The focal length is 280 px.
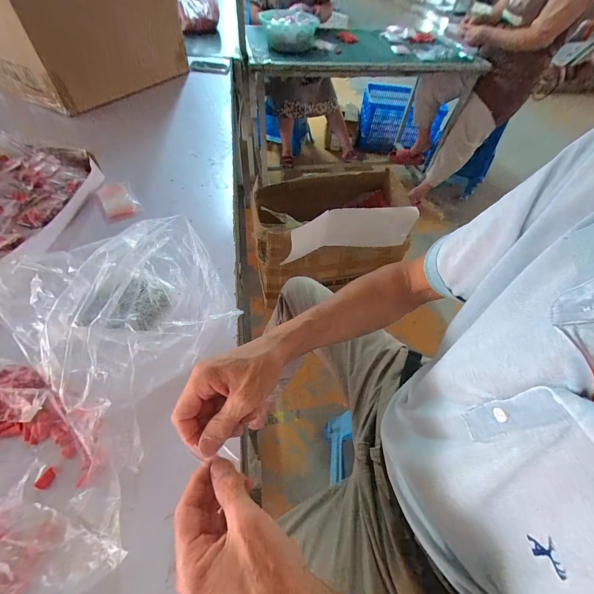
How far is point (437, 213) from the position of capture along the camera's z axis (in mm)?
2175

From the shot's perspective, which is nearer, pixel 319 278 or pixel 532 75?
pixel 319 278

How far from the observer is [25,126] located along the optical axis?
0.959 m

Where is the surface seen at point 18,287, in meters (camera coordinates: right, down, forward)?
(-0.365, -0.013, 0.366)

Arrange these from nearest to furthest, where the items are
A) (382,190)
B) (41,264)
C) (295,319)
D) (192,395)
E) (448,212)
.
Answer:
(192,395)
(295,319)
(41,264)
(382,190)
(448,212)

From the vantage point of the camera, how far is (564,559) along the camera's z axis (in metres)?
0.177

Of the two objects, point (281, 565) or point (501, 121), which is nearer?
point (281, 565)

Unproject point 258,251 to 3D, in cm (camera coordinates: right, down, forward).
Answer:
(-14.5, -17.4, 105.5)

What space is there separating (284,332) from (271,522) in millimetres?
164

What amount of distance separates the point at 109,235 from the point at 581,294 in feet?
2.172

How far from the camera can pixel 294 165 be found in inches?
81.52

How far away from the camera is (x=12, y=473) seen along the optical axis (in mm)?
313

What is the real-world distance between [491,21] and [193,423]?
8.363 ft

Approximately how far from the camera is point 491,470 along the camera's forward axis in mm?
221

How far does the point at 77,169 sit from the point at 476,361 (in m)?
0.790

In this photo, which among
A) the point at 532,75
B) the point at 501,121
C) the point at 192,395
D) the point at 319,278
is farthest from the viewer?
the point at 501,121

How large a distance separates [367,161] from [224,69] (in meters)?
1.386

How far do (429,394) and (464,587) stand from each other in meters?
0.188

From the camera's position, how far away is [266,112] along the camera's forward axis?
1.792 m

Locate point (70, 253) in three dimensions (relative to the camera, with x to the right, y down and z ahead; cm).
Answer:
(-31.0, -6.0, 38.2)

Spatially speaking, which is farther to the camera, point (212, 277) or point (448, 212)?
point (448, 212)

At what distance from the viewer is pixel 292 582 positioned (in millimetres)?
203

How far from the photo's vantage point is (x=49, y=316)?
379 mm
